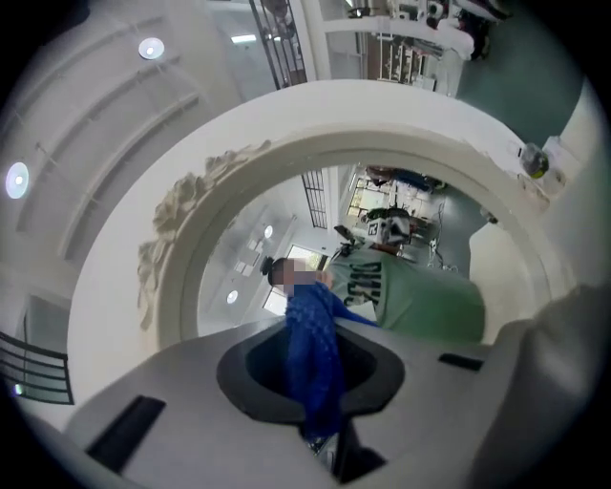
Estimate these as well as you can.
* **closer to viewer pixel (263, 174) vs pixel (279, 325):** pixel (279, 325)
* **the cloth seen at (313, 363) depth:** 69 millimeters
* **farther one between pixel (263, 342) and pixel (249, 146):** pixel (249, 146)
* **pixel (311, 361) depth:** 70 millimeters
* **d(the cloth seen at (313, 363), pixel (390, 310)):** 506 millimeters
* **dist pixel (279, 325) to pixel (249, 146):** 252 millimeters
* **pixel (211, 218) depth from viewpoint:** 184 millimeters
